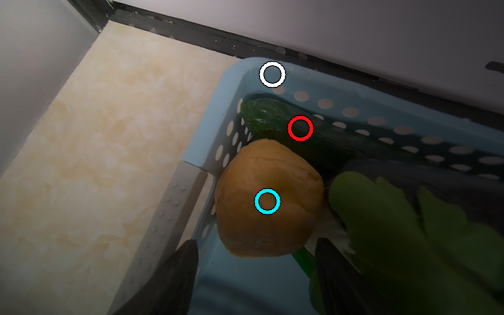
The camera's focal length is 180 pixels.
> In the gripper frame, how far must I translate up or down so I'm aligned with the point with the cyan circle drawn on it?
Should be 3.1 centimeters up.
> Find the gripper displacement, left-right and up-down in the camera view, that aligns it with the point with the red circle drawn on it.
The move is 2.7 centimeters to the right and 5.3 centimeters up.
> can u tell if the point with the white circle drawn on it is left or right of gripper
Should be right.
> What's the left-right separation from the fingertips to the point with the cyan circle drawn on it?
From here, 0.6 centimeters to the right.
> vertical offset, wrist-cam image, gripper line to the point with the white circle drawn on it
Should be 7.9 centimeters up.
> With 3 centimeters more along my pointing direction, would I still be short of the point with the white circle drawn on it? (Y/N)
Y
